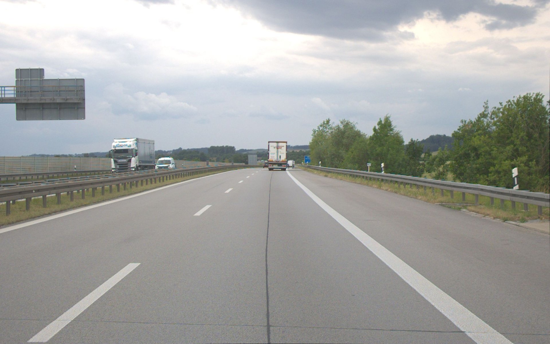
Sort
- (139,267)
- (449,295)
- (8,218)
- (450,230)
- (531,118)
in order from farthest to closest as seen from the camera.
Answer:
(531,118) → (8,218) → (450,230) → (139,267) → (449,295)

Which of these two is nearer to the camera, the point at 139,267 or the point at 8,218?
the point at 139,267

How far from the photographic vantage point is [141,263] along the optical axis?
1380cm

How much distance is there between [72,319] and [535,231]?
13875mm

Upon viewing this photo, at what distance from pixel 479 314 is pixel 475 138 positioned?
35.0 meters

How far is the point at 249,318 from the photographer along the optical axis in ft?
30.5

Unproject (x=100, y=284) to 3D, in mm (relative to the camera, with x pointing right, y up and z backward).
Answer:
(-2039, -1359, -11619)

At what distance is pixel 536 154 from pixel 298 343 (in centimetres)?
3568

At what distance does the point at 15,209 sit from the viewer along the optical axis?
83.1 ft

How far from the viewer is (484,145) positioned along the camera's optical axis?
43015 mm

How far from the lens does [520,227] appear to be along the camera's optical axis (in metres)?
22.1

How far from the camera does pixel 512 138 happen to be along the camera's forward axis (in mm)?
42574

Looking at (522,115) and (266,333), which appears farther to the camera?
(522,115)

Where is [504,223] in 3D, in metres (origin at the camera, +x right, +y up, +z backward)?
(5.46, -1.29, -23.15)

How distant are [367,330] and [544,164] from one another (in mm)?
33100

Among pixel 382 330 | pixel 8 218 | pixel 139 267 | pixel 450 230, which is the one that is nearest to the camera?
pixel 382 330

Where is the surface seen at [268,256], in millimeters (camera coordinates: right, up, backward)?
(-65, -1334, -14978)

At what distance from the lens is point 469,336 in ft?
27.7

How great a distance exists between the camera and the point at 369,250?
1628 cm

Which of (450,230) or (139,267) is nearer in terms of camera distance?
(139,267)

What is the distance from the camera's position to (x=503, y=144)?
4202 centimetres

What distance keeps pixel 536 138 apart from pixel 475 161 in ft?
10.6

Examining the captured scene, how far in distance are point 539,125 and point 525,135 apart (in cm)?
104
